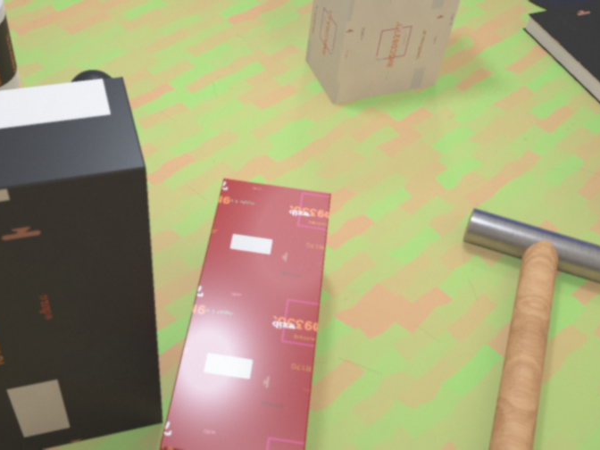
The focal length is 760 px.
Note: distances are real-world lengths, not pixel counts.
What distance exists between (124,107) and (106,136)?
19 mm

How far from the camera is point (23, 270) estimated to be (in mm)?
321

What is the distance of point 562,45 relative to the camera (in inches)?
29.25

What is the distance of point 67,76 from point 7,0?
137mm

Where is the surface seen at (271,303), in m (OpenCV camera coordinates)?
(-0.016, 0.045, 0.440)

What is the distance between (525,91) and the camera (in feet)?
2.36

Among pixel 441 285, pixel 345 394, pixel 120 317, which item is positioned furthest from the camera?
pixel 441 285

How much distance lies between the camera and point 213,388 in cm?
39.9

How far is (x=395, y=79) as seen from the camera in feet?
2.25

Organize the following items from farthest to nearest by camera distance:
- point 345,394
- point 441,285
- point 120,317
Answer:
point 441,285
point 345,394
point 120,317

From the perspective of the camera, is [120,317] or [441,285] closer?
[120,317]

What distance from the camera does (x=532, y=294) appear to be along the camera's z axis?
0.53m

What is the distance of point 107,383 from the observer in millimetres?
408

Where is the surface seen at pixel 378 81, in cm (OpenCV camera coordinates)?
(6.9, -12.7, 67.9)

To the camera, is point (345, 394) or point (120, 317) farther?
point (345, 394)

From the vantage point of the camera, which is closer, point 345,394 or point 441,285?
point 345,394

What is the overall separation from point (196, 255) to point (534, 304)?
0.24 meters

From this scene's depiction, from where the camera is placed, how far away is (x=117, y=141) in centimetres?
30.7

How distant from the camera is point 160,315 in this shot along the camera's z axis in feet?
1.68

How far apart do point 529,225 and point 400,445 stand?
200 millimetres

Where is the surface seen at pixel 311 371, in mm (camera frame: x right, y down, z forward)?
(6, 79, 412)

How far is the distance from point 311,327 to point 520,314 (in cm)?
16.6

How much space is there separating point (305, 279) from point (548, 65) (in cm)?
42.3
